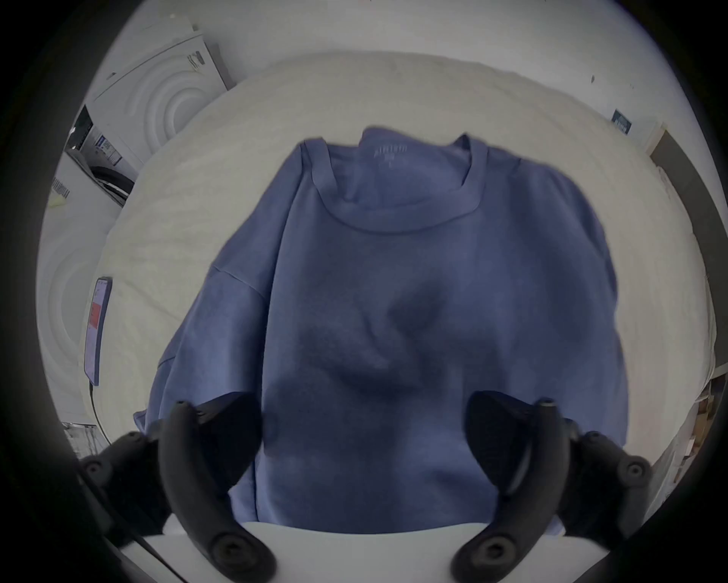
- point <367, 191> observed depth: 139 millimetres
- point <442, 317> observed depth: 112 millimetres
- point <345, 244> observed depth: 126 millimetres
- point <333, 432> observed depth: 89 millimetres
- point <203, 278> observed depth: 146 millimetres
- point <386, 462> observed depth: 85 millimetres
